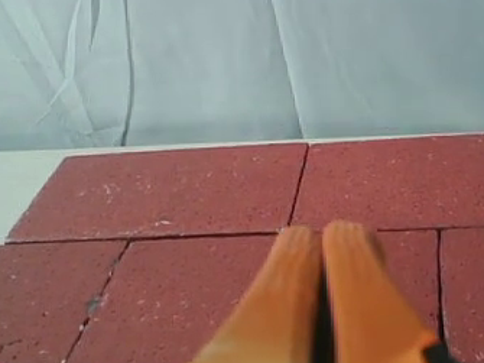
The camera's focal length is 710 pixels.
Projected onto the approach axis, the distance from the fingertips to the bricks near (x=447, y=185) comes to 0.392 m.
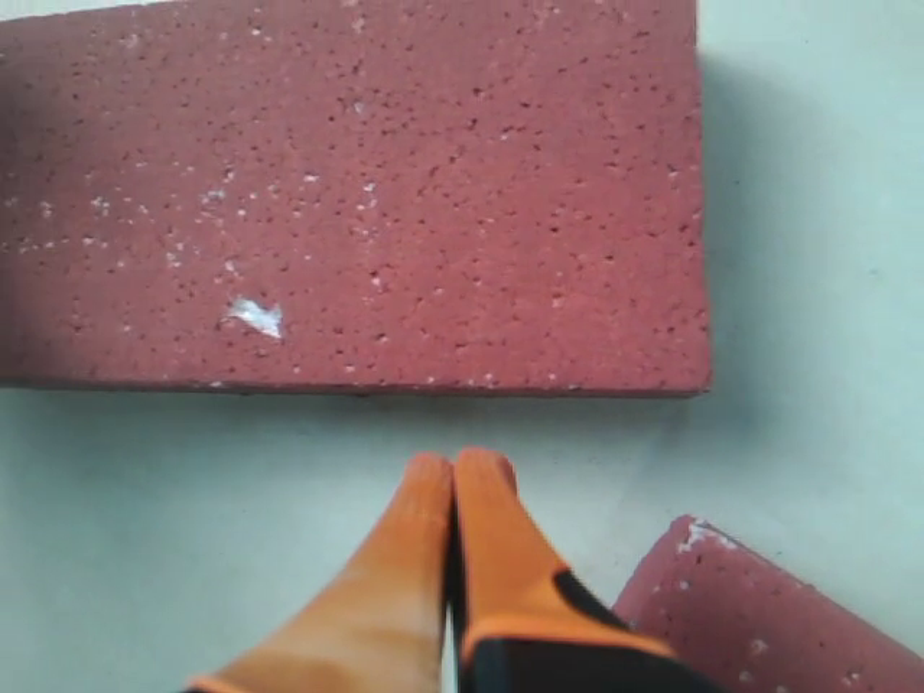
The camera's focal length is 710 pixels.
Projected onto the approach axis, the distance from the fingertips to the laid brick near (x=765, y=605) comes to 0.025 m.
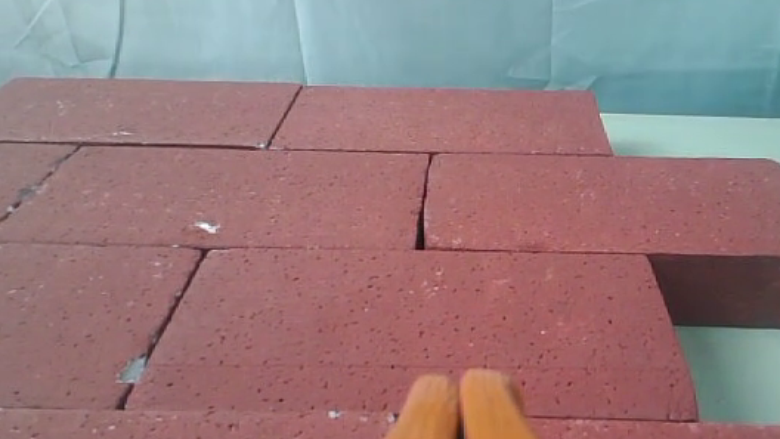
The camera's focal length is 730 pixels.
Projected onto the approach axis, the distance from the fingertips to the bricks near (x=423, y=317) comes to 0.212 m.
